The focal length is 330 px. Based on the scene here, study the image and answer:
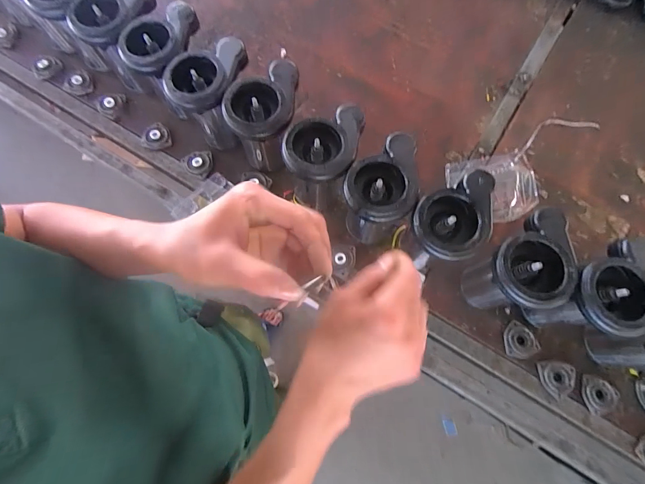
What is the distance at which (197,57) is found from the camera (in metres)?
0.630

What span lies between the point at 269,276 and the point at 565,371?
0.686 meters

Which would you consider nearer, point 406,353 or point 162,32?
point 406,353

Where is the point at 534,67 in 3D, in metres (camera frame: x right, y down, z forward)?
(0.541, -0.445, 0.854)

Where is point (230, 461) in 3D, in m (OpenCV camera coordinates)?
(-0.101, 0.242, 0.370)

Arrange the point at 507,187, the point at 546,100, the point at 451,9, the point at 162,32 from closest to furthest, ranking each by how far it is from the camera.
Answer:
1. the point at 162,32
2. the point at 507,187
3. the point at 546,100
4. the point at 451,9

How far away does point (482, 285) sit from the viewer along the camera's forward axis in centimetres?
61.4

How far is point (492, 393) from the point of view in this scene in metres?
0.642

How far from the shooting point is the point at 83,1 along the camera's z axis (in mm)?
686

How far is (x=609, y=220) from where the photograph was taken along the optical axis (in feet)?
2.474

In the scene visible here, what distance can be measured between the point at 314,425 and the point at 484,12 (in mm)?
1096

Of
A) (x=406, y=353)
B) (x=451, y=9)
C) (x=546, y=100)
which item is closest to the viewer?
(x=406, y=353)

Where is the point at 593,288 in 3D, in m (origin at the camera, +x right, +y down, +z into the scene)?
(0.426, 0.073, 0.525)

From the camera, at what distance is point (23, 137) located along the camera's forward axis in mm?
2032

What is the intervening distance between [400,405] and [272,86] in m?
1.411

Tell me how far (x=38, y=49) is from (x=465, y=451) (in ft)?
6.311

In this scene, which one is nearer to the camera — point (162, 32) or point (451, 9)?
point (162, 32)

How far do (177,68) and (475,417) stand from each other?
154.7 cm

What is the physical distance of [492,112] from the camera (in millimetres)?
816

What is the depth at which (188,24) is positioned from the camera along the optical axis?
2.126 ft

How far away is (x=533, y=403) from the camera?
648 mm

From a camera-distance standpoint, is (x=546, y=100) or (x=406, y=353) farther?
(x=546, y=100)

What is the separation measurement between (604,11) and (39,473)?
1.411 metres
